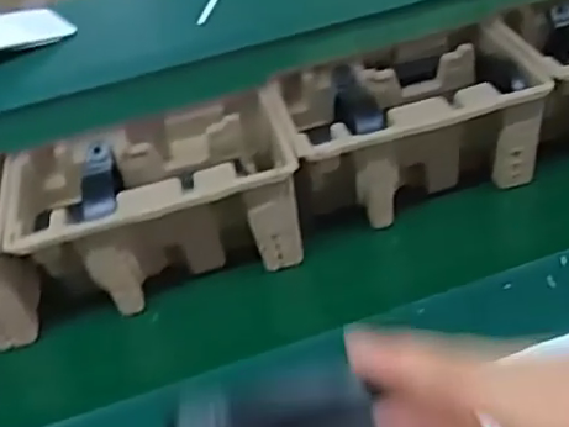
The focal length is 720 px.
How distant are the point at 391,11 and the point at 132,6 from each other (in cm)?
39.5

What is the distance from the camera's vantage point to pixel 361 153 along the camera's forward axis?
0.589 meters

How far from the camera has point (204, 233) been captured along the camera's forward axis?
614 millimetres

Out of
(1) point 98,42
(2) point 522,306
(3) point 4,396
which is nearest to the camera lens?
(2) point 522,306

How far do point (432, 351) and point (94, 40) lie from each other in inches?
37.96

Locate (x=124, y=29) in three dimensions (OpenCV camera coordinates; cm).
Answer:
(-24.2, -28.2, 110.5)

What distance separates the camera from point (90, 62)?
1104mm

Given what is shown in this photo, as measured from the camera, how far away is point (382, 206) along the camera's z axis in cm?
62.8

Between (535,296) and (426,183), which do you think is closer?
(535,296)

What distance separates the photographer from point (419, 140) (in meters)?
0.633

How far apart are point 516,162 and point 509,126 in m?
0.044

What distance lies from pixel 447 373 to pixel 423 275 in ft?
1.364

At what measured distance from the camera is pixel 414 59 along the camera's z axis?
0.684m

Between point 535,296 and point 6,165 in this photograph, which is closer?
point 535,296

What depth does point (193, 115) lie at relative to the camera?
0.659m

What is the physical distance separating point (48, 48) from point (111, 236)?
63.4cm

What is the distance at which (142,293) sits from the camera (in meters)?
0.618

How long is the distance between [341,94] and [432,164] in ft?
0.349

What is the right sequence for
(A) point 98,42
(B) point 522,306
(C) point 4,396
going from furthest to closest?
(A) point 98,42, (C) point 4,396, (B) point 522,306

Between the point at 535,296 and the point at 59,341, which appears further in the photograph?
the point at 59,341

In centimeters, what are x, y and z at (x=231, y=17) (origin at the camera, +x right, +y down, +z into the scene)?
(-8.0, -30.0, 110.0)

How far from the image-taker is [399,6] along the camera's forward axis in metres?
1.063

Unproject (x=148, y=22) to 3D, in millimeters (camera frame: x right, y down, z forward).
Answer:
(-205, -292, 1107)
